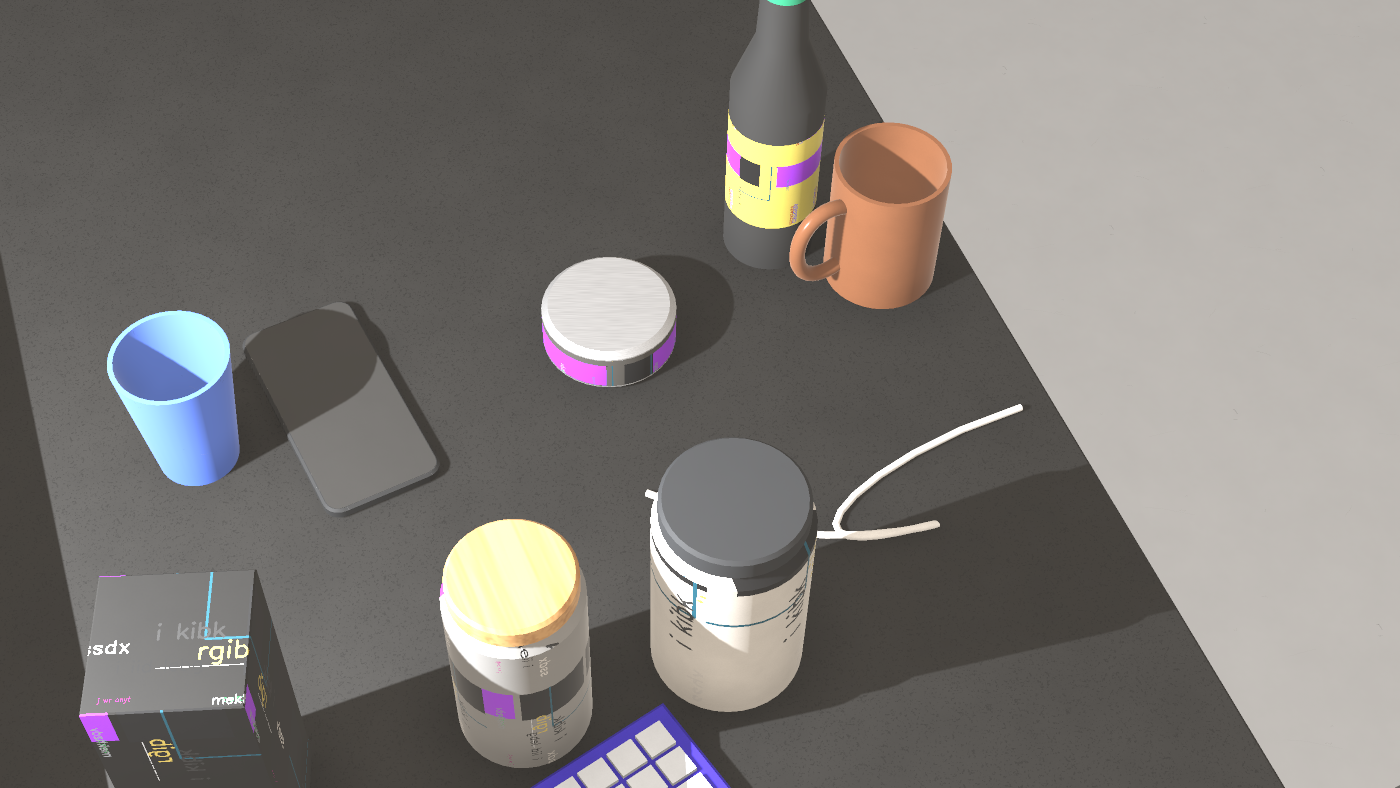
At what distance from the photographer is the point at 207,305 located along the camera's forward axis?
1.241m

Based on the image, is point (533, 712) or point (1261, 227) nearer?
point (533, 712)

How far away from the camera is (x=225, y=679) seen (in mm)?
864

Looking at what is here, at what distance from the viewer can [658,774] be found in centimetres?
102.7

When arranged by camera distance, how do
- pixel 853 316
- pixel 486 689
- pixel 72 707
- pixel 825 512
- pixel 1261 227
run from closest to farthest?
1. pixel 486 689
2. pixel 72 707
3. pixel 825 512
4. pixel 853 316
5. pixel 1261 227

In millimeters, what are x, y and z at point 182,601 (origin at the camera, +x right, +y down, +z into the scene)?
(-240, 96, 889)

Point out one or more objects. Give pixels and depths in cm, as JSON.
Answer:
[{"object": "jar", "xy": [730, 573], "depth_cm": 95.6}, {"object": "box", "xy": [191, 685], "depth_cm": 86.2}]

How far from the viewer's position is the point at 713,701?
41.55 inches

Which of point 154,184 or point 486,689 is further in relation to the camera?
point 154,184

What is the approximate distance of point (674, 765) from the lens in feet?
3.382

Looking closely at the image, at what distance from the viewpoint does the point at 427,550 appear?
113.1 centimetres

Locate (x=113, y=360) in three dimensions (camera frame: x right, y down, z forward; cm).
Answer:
(-33.5, -1.9, 109.4)

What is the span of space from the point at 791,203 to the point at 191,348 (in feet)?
1.252

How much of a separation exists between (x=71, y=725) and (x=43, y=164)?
439mm

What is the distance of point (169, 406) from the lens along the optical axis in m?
1.076

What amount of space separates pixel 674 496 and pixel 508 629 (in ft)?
0.358

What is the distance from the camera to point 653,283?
121.4cm

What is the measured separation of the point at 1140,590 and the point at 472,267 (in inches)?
18.72
